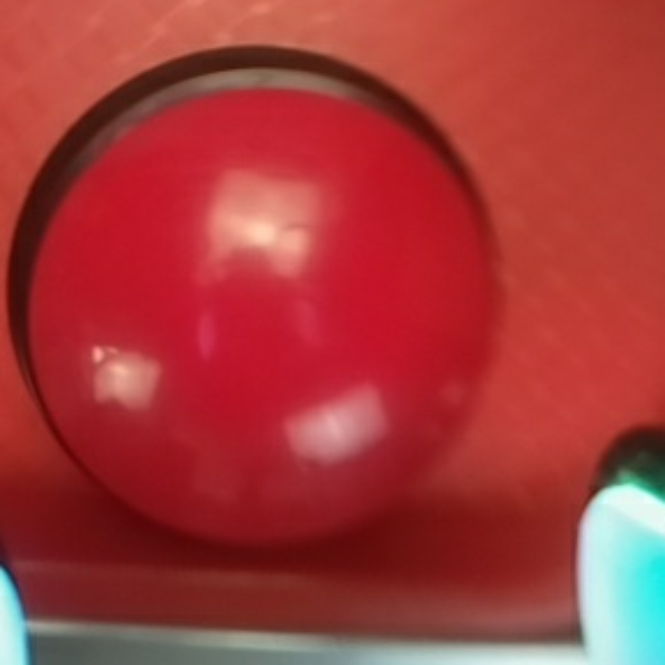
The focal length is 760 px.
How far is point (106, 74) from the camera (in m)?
0.14
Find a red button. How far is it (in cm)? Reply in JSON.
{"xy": [261, 311], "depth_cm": 10.7}
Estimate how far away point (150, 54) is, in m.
0.14
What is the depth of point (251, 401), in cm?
10.9
